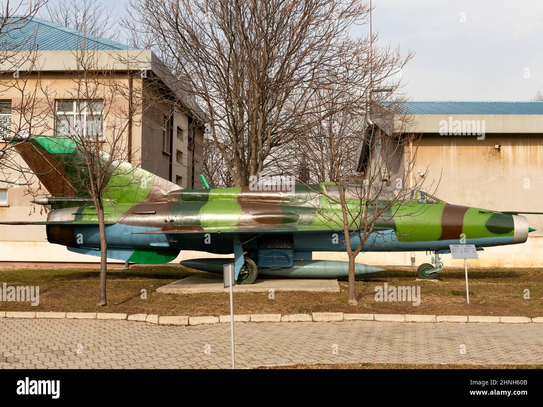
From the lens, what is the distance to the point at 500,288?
1377cm

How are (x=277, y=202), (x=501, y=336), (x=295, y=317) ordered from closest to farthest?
1. (x=501, y=336)
2. (x=295, y=317)
3. (x=277, y=202)

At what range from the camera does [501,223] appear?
14.4 m

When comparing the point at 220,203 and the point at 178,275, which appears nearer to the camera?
the point at 220,203

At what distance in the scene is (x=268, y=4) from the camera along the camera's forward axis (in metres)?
17.8

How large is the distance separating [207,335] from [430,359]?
430 centimetres

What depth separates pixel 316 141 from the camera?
18983 millimetres

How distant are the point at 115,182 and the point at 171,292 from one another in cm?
482

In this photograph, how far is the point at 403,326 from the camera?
393 inches

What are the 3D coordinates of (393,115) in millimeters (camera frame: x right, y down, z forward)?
(4994, -3591, 19089)

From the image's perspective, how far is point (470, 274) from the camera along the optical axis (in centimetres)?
1760

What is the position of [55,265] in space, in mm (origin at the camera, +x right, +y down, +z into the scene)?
(-10049, 2896, 21744)

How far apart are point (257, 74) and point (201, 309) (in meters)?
10.1

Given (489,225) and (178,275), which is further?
(178,275)

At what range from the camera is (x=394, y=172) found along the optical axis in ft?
86.4

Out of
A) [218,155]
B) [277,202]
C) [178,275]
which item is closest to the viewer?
[277,202]

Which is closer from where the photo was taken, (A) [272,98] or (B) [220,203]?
(B) [220,203]

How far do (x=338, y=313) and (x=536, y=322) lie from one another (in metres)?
4.32

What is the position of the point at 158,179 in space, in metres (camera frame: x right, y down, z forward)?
(-3.99, -0.84, 16.52)

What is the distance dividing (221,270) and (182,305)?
401 cm

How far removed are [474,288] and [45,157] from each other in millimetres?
13547

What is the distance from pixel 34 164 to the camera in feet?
48.5

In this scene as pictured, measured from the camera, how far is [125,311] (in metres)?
11.3
